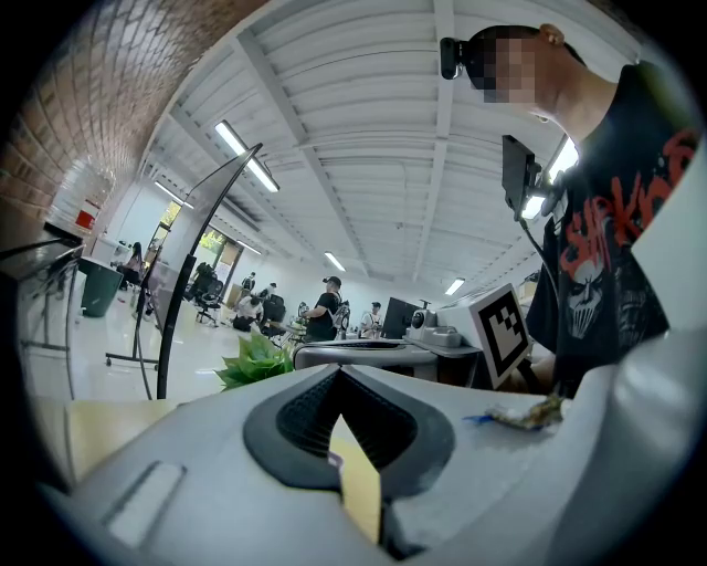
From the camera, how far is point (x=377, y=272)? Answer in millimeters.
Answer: 4805 millimeters
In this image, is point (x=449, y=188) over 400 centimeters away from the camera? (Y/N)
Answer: N
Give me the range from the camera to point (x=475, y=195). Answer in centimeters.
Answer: 168.3 centimeters
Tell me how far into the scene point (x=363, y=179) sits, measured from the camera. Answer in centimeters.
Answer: 211.4 centimeters
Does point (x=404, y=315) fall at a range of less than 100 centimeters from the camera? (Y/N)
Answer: N
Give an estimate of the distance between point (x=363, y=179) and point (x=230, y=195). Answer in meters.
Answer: 3.383 meters
